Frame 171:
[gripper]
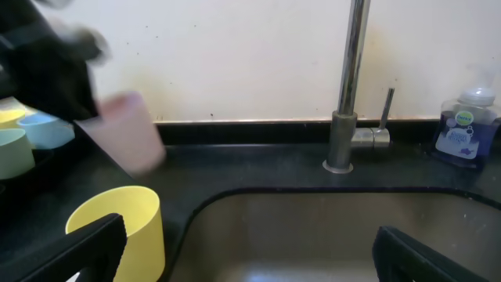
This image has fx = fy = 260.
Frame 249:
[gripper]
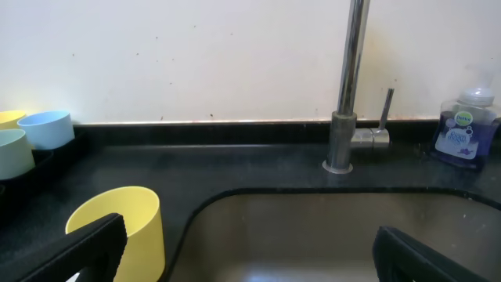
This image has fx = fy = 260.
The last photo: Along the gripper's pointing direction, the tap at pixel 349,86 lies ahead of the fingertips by 30.3 cm.
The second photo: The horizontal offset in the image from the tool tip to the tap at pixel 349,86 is 14.1 cm to the right.
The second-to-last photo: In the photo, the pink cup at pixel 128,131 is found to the left of the gripper.
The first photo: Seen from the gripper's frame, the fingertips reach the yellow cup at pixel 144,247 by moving 9.3 cm to the left, 10.8 cm down and 8.1 cm forward.
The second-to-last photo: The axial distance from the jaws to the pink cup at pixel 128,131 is 19.1 cm.
